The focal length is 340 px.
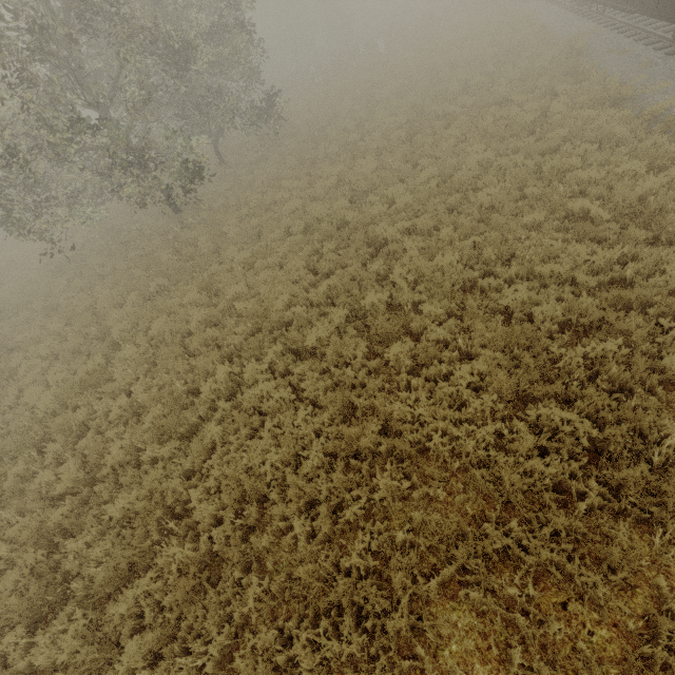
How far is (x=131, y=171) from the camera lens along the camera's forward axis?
1392 cm

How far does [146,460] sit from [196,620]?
3.27 metres

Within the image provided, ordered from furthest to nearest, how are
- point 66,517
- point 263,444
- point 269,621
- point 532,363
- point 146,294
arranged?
point 146,294
point 66,517
point 263,444
point 532,363
point 269,621

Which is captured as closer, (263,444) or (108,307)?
(263,444)

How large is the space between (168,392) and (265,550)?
15.1 ft

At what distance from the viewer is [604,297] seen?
20.0ft

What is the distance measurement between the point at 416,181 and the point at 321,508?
10703 millimetres

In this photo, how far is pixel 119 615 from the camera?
511cm

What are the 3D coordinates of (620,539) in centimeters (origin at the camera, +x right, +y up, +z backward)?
(335, -239, -400)

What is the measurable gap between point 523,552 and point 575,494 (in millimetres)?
1021

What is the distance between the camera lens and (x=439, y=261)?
8.11m

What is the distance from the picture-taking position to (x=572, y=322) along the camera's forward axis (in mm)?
6074

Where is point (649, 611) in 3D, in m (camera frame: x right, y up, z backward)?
(3.08, -2.71, -3.34)

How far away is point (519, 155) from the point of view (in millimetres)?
10469

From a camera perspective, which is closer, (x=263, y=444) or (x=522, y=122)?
(x=263, y=444)

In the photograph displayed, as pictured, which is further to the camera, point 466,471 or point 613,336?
point 613,336

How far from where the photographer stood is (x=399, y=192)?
11.3 meters

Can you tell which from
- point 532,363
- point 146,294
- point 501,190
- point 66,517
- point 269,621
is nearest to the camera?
point 269,621

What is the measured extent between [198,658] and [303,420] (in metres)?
3.46

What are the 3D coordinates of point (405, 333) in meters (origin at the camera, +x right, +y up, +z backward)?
(1.51, 0.08, -7.50)

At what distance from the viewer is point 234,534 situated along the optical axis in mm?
5434

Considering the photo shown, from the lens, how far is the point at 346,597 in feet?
14.1

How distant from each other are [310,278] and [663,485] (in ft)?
26.2
